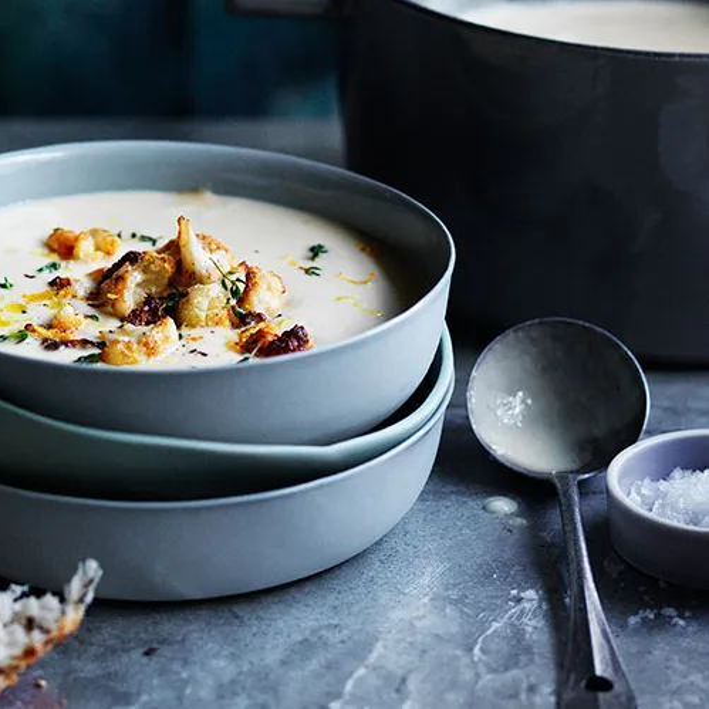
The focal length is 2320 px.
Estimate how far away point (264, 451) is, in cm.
61.8
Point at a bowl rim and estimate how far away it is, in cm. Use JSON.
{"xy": [151, 144], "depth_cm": 75.8}
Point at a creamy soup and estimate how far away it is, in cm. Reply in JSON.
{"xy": [152, 289], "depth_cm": 68.0}
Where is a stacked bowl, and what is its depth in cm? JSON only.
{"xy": [152, 428], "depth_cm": 61.5}
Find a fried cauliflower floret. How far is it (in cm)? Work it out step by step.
Location: (134, 282)
Endpoints: (95, 304), (172, 259)
Size in the image = sqrt((172 - 95)^2 + (304 - 259)^2) = 89 px
Real size: about 2.6 cm
Distance = focal length * real size / size in the image = 2320 * 2.6 / 89 = 67.8 cm
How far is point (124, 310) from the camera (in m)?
0.672
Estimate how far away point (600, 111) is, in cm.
74.1
